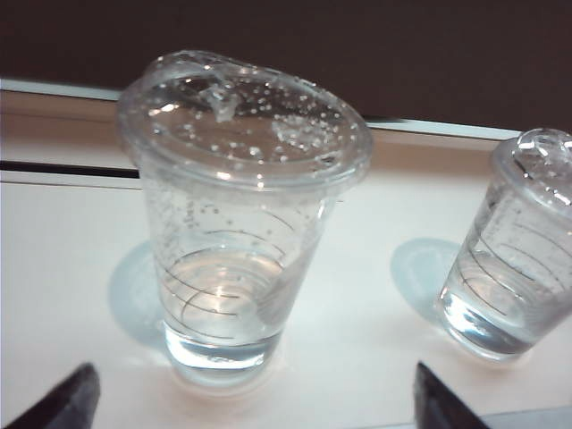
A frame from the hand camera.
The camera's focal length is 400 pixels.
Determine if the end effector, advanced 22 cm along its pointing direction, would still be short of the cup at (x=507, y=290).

nope

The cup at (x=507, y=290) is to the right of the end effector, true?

yep

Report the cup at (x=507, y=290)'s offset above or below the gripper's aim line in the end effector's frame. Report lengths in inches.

2.9 down

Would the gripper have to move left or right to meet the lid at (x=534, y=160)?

right

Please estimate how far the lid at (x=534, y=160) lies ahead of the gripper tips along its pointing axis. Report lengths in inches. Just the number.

5.9

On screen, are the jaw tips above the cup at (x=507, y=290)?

nope

